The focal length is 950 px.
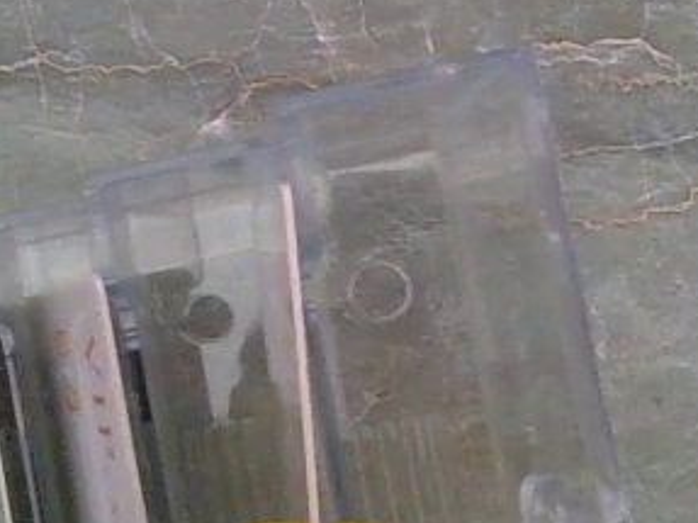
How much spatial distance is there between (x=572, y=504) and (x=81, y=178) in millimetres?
111

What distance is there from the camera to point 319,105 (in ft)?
0.59

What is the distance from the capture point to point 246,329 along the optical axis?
0.543 feet

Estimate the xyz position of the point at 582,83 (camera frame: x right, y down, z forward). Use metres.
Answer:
(0.044, -0.034, 0.179)

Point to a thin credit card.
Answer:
[300, 341]

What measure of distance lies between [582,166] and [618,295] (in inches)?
0.98

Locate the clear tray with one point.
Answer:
(477,268)

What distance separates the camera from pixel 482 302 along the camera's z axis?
7.01 inches

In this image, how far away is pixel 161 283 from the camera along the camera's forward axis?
0.556ft

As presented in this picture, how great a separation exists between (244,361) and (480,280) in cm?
4.6

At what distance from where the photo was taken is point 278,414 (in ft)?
0.55

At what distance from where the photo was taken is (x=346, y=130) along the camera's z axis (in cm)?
17.9

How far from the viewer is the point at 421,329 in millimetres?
178

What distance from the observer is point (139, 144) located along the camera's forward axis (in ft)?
0.59

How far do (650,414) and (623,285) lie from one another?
0.02 metres

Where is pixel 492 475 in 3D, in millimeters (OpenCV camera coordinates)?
(26, 39, 178)
